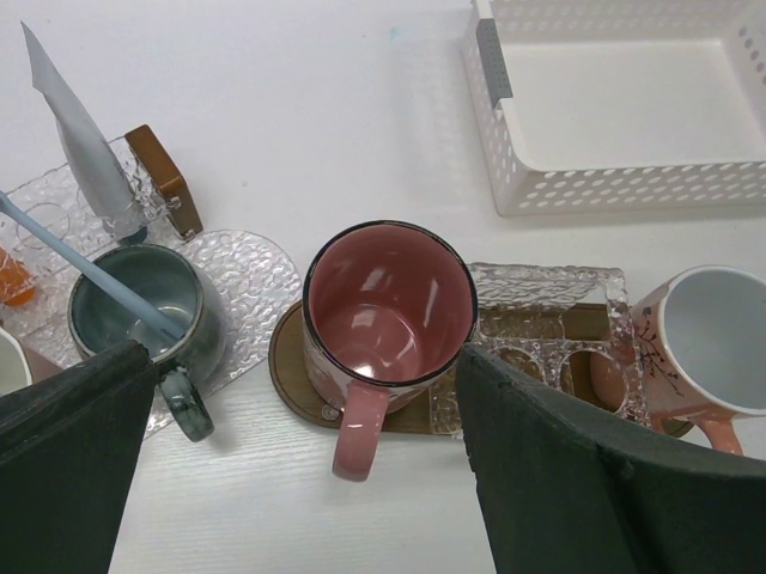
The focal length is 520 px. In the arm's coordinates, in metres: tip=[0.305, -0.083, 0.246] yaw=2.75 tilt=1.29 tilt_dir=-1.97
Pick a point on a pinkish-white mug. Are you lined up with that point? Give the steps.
Pinkish-white mug: pixel (722, 328)
Going straight down, the gripper lands at: (307, 445)
Error right in the picture ~ 0.244 m
Error up in the picture ~ 0.055 m
Picture right, in the arm's axes = (cos(yaw), sin(yaw)) = (cos(2.75), sin(2.75)) = (-0.924, 0.382)
Picture up, in the arm's axes = (-sin(yaw), cos(yaw)) = (-0.382, -0.924)
Move = error right * picture right + error up * picture up = 0.244 * (-0.924, 0.382) + 0.055 * (-0.382, -0.924) = (-0.246, 0.042) m
Target = tip + move = (0.305, -0.083) + (-0.246, 0.042) = (0.059, -0.041) m
Distance to move = sqrt((-0.246)**2 + 0.042**2) = 0.250 m
Lined up (within 0.02 m)? 0.250 >= 0.02, so no
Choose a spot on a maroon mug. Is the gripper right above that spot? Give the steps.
Maroon mug: pixel (390, 292)
Going straight down, the gripper lands at: (307, 445)
Error right in the picture ~ 0.053 m
Error up in the picture ~ 0.086 m
Picture right, in the arm's axes = (cos(yaw), sin(yaw)) = (cos(2.75), sin(2.75)) = (-0.924, 0.382)
Picture up, in the arm's axes = (-sin(yaw), cos(yaw)) = (-0.382, -0.924)
Move = error right * picture right + error up * picture up = 0.053 * (-0.924, 0.382) + 0.086 * (-0.382, -0.924) = (-0.082, -0.059) m
Target = tip + move = (0.305, -0.083) + (-0.082, -0.059) = (0.223, -0.142) m
Distance to move = sqrt((-0.082)**2 + (-0.059)**2) = 0.101 m
Lined up (within 0.02 m)? 0.101 >= 0.02, so no
